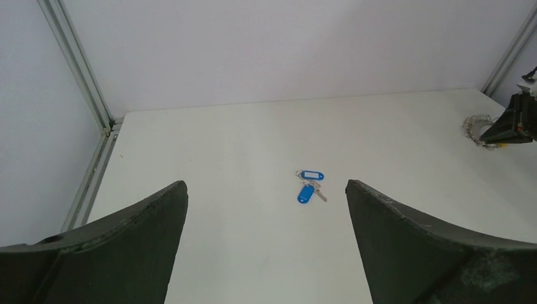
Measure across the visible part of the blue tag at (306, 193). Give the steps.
Actual span: about 4.4 cm
Edges: (300, 203), (311, 185)
Apparent span = sqrt((311 - 300)^2 + (203 - 185)^2) = 21 px
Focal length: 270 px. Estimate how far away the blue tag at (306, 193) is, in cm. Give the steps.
Distance = focal length * actual span / apparent span = 270 * 4.4 / 21 = 56.6 cm
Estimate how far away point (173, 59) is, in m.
0.658
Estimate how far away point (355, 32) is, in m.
0.698
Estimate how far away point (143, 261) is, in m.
0.097
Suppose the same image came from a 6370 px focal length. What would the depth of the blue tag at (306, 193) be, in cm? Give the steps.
Distance = focal length * actual span / apparent span = 6370 * 4.4 / 21 = 1334.7 cm
